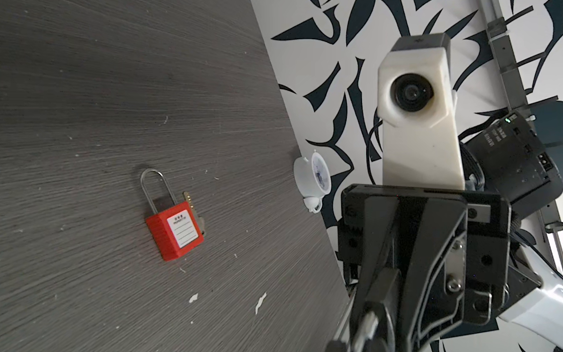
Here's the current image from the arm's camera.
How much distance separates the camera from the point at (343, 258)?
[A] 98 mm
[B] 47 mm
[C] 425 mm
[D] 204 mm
[D] 204 mm
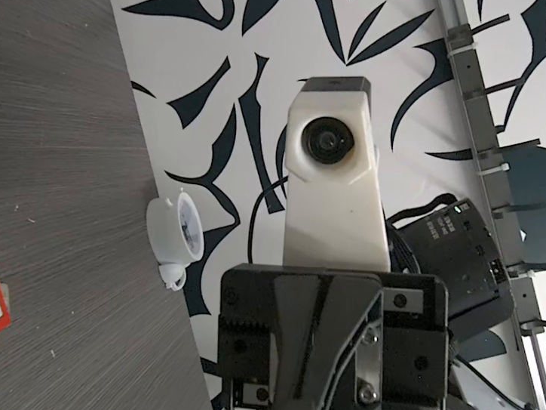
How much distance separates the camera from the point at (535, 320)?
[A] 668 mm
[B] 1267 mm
[A] 668 mm
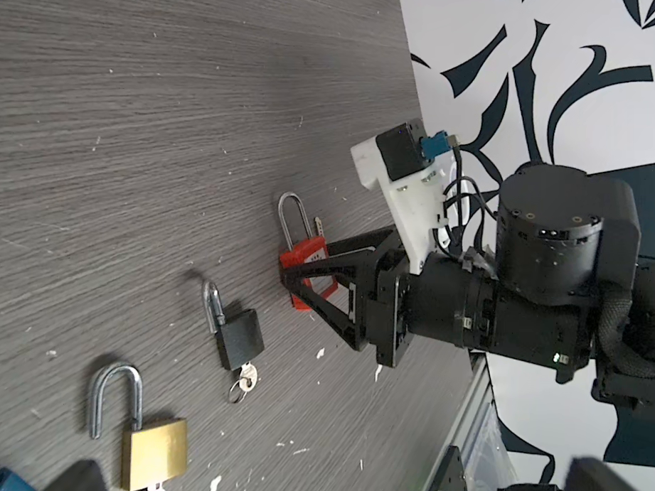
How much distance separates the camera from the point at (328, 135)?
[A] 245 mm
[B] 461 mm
[B] 461 mm
